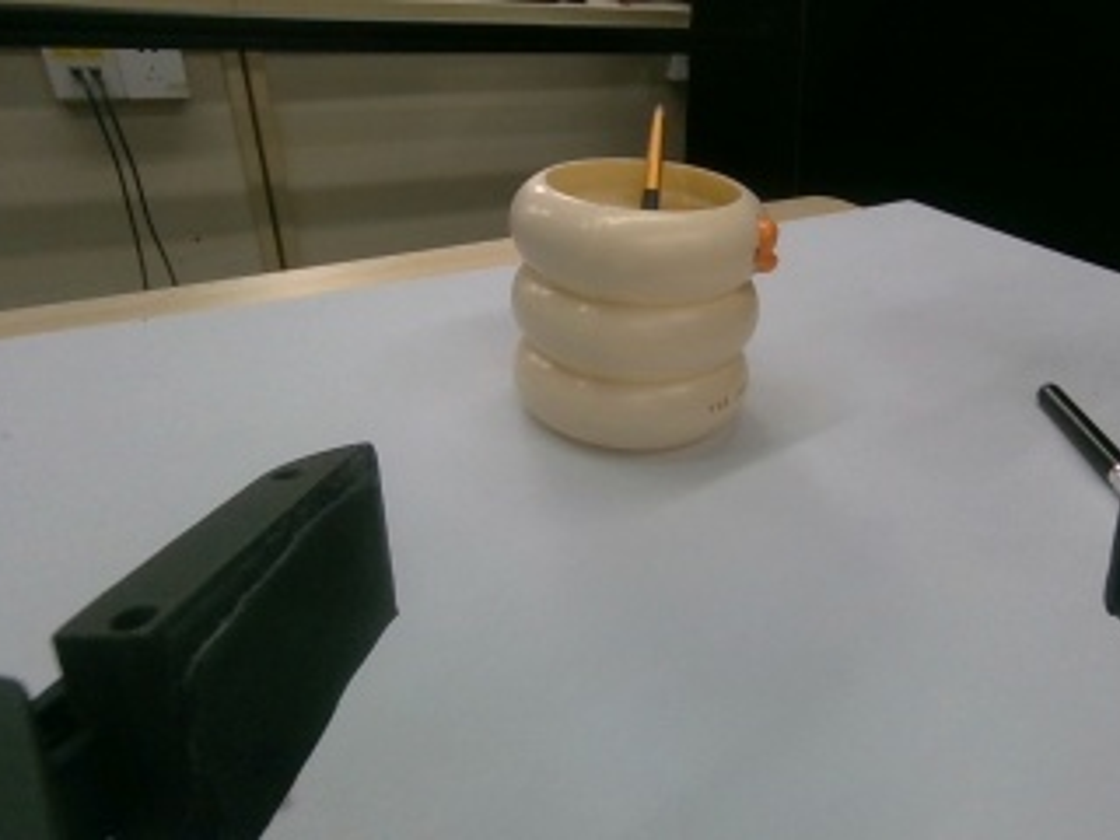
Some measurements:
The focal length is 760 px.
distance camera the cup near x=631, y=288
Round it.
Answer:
around 27 centimetres
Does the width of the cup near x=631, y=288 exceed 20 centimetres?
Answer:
no
